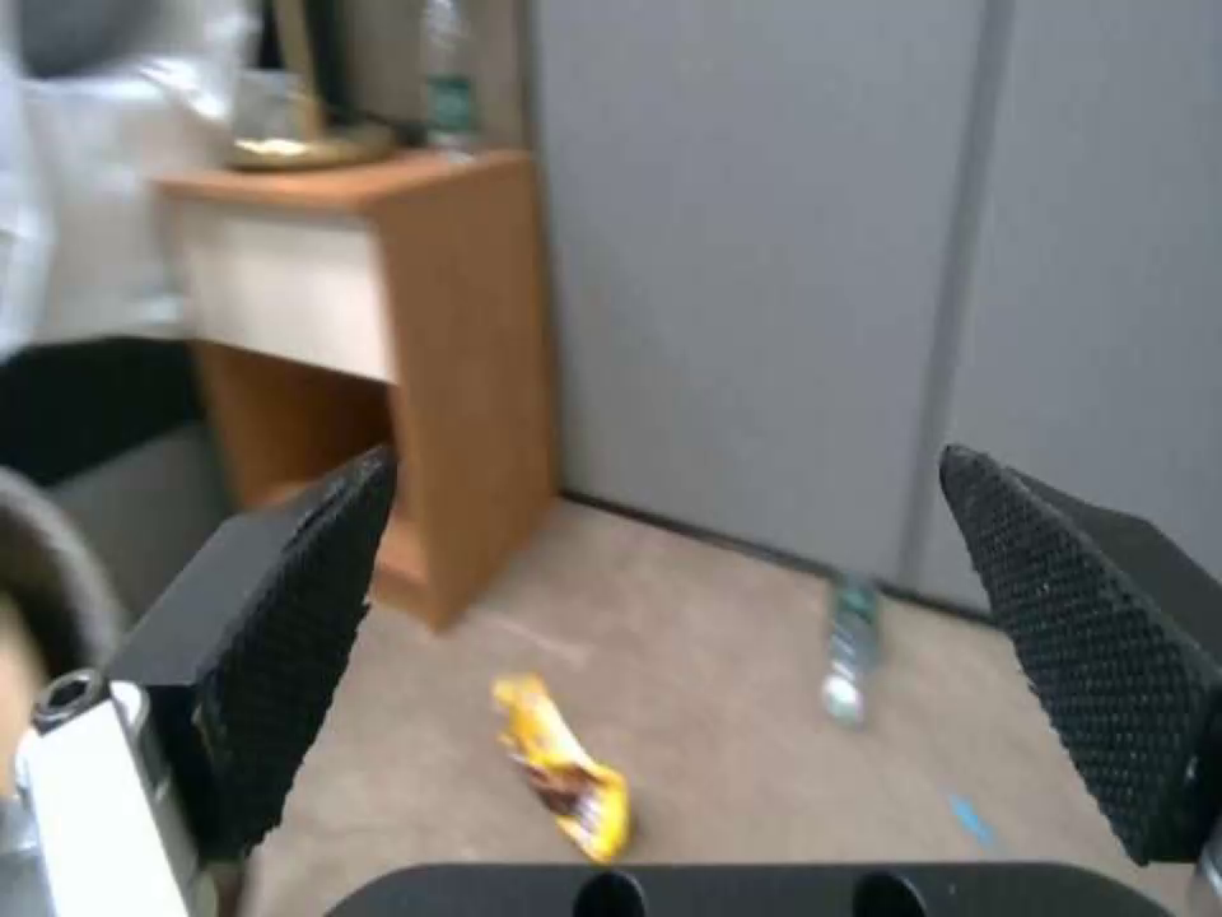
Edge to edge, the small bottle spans 6.0 centimeters.
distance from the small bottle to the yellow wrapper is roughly 36.6 centimeters
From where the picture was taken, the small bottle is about 75.3 centimeters away.
